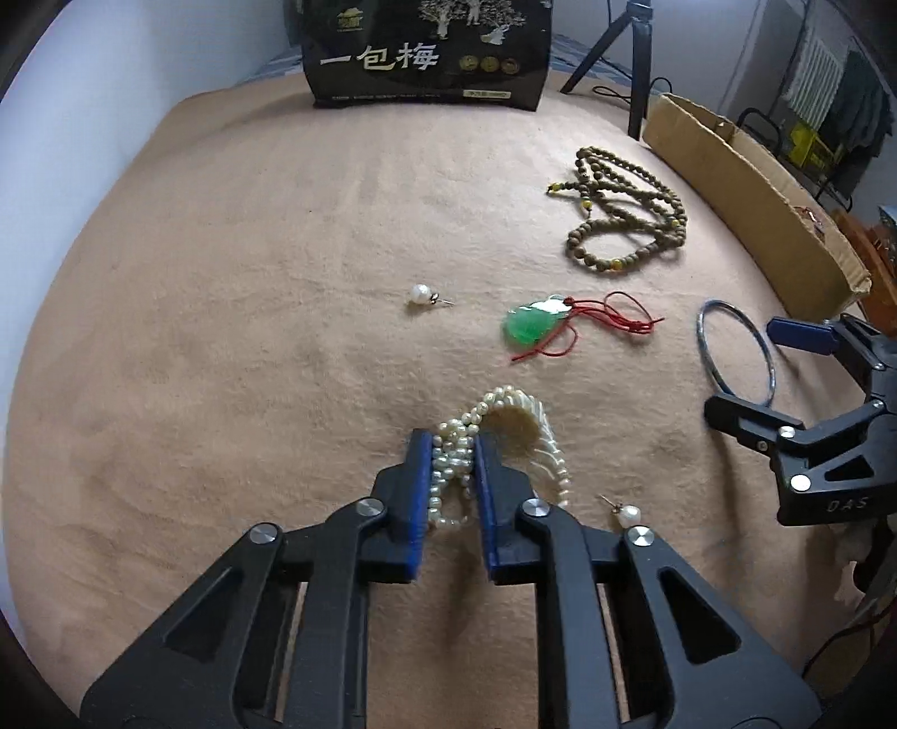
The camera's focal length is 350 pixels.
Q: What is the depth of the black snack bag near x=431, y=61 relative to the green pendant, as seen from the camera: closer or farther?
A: farther
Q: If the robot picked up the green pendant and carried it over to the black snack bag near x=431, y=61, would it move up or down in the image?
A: up
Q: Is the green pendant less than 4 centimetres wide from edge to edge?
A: yep
